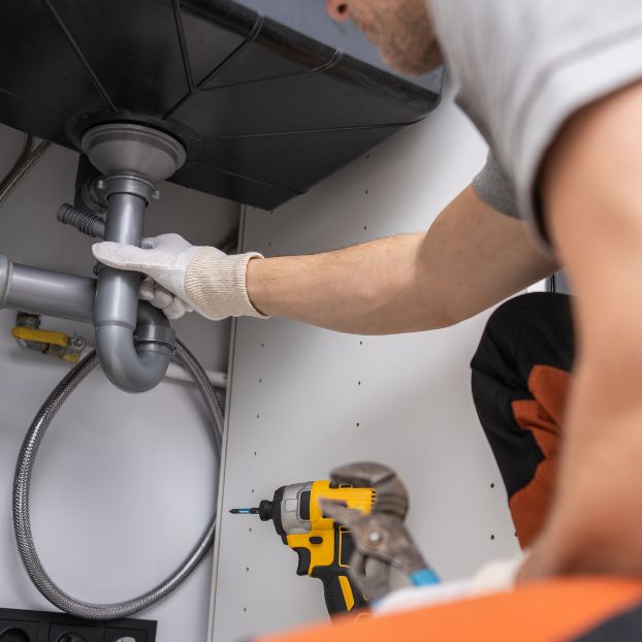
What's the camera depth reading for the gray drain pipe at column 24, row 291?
1144 mm
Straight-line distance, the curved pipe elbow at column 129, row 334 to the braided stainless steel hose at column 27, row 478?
198 mm
